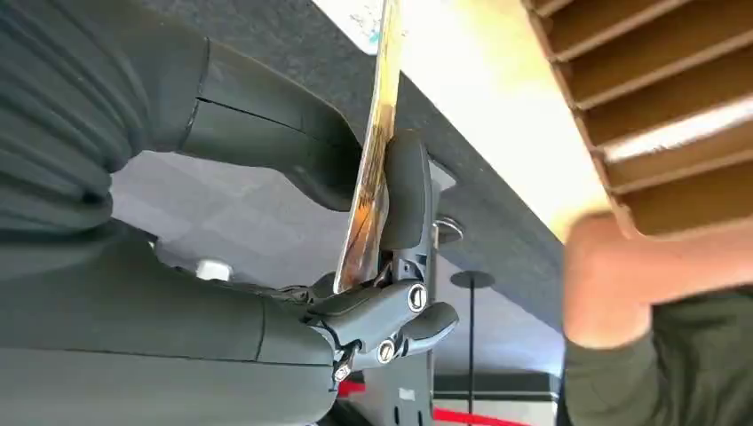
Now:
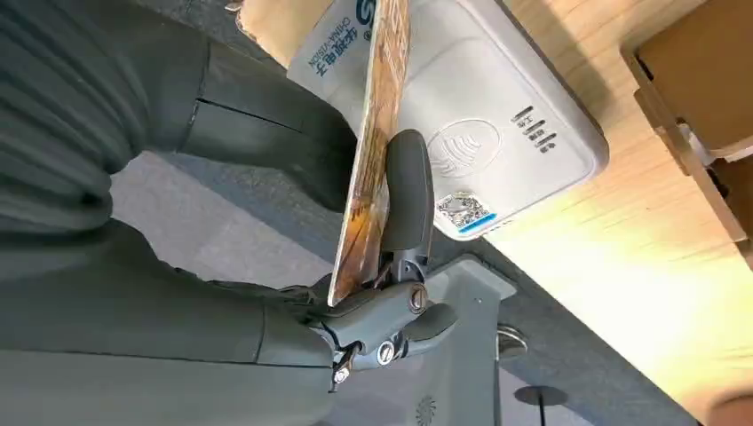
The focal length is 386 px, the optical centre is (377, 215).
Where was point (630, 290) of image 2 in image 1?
[510, 117]
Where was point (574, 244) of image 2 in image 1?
[467, 70]
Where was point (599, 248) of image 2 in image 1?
[486, 74]
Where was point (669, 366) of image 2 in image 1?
[542, 192]
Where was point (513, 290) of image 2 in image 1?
[453, 181]
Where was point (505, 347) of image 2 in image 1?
[444, 235]
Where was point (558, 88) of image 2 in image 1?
out of view
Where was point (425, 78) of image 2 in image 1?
out of view
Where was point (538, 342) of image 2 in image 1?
[473, 231]
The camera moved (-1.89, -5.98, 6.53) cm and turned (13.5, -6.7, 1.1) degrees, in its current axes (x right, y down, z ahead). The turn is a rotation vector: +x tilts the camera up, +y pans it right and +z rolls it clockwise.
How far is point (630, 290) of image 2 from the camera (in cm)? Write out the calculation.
Same point in image 1: (510, 117)
Lens distortion: small
Corrected for the turn = (510, 117) rotated by (-13.5, 6.7, -1.1) degrees = (557, 205)
Disparity in y = 205 − 290 = -85 px
Pixels from centre = 205 − 215 = -10 px
Depth = (focal length × move down − pixels from centre × move ahead) / disparity = (386 × (-5.98) − (-10) × 6.53) / (-85) = (-2308.28 − (-65.3)) / (-85) = -2242.98 / (-85) = 26.4 cm
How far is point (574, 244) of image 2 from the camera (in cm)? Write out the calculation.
Same point in image 1: (467, 70)
Lens distortion: small
Corrected for the turn = (467, 70) rotated by (-13.5, 6.7, -1.1) degrees = (508, 162)
Disparity in y = 162 − 244 = -82 px
Pixels from centre = 162 − 215 = -53 px
Depth = (focal length × move down − pixels from centre × move ahead) / disparity = (386 × (-5.98) − (-53) × 6.53) / (-82) = (-2308.28 − (-346.09)) / (-82) = -1962.19 / (-82) = 23.9 cm
